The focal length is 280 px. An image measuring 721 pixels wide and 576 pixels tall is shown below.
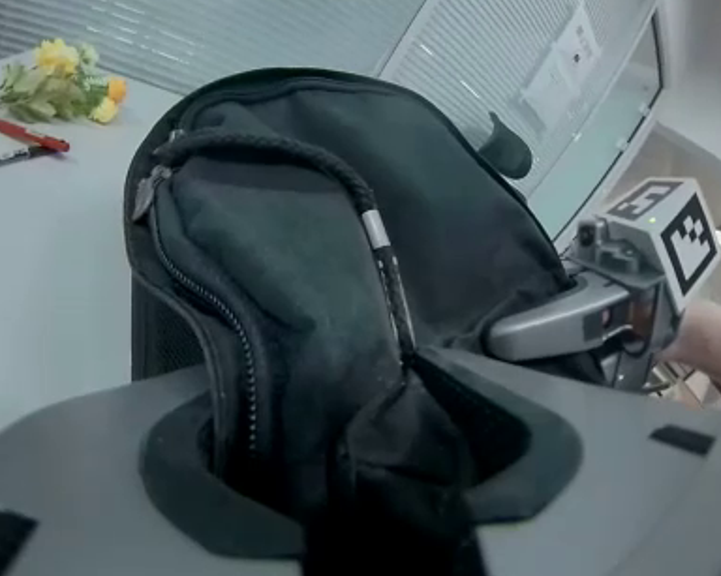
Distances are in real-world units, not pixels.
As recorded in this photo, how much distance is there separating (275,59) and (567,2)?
108.4 cm

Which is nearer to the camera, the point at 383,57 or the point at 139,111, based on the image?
the point at 139,111

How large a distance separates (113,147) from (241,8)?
43.7cm

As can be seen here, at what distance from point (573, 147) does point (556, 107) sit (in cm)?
37.9

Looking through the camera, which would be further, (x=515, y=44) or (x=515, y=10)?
(x=515, y=44)

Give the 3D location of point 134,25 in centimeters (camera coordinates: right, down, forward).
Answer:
(-48.3, -50.6, 32.2)

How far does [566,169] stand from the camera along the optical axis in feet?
4.226

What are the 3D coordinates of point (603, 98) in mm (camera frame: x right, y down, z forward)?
(1262, -874, 953)

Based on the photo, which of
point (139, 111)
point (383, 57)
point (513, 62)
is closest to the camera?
point (139, 111)

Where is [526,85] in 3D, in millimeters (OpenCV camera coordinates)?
(633, -715, 778)

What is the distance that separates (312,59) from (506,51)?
0.658m

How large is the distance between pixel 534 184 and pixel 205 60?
1.480 meters

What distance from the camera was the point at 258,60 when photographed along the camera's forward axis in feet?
1.601

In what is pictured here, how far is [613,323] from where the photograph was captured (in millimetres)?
159

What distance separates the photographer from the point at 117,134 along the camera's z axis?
275 mm

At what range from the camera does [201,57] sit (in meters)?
0.435

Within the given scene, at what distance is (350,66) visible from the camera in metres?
0.568

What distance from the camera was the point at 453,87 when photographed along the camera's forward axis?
0.705 meters

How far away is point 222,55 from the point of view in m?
0.449

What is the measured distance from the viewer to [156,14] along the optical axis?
32.5cm

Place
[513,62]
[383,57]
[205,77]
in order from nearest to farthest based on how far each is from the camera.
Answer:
1. [205,77]
2. [383,57]
3. [513,62]

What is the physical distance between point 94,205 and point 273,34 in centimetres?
55.3

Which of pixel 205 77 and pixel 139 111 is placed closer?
pixel 139 111
